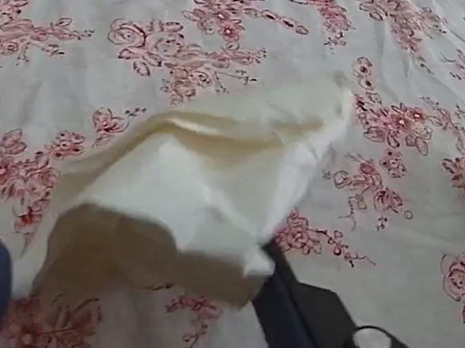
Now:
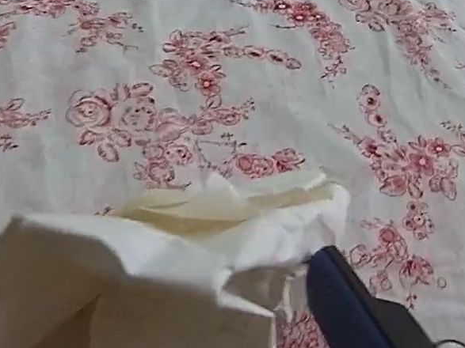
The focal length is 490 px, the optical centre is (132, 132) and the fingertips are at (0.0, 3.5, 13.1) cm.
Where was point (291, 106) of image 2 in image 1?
[296, 61]
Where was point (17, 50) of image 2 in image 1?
out of view
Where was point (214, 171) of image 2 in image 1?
[228, 95]
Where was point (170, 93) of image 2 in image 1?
[197, 34]
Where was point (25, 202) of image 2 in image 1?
[67, 95]
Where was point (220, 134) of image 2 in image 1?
[235, 69]
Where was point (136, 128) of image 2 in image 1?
[166, 54]
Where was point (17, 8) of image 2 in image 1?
out of view
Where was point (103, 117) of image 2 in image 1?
[139, 41]
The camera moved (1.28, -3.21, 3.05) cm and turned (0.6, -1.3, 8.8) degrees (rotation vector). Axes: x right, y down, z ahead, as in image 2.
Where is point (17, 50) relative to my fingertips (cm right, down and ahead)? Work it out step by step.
Match in image 1: out of view, so can't triangulate
Estimated depth ≈ 21.4 cm
Right of the camera ≈ -5.2 cm
Down from the camera ≈ -3.7 cm
From the fingertips = (right, down, depth) - fingertips = (-5.2, -3.7, 21.4) - (0.0, 3.5, 13.1) = (-5.2, -7.2, 8.3) cm
Would the fingertips close on that exact spot? no
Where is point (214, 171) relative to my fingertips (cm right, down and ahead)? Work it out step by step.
Match in image 1: (228, 95)
Lens distortion: small
Without the rotation = (228, 95) rotated by (-0.6, 1.3, -8.8) degrees = (233, 85)
Shift in y = 85 - 171 = -86 px
Pixels from centre = 85 - 132 = -47 px
Depth = (focal length · move down - pixels from centre · move ahead) / shift = (490 · (-3.21) - (-47) · 3.05) / (-86) = (-1572.9 - (-143.35)) / (-86) = -1429.55 / (-86) = 16.6 cm
Right of the camera = (x - centre x) · depth / focal length = (214 - 132) · 16.6 / 490 = 2.8 cm
Down from the camera = (y - centre y) · depth / focal length = (171 - 132) · 16.6 / 490 = 1.3 cm
From the fingertips = (right, down, depth) - fingertips = (2.8, 1.3, 16.6) - (0.0, 3.5, 13.1) = (2.8, -2.2, 3.5) cm
Would the fingertips close on that exact spot? no
